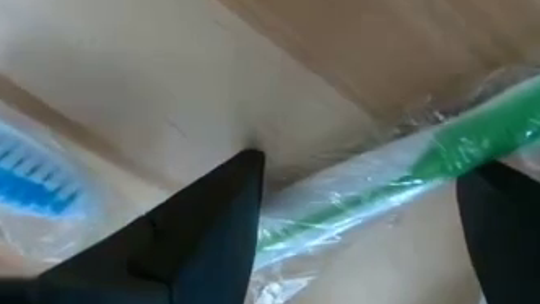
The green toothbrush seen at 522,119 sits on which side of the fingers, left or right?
right
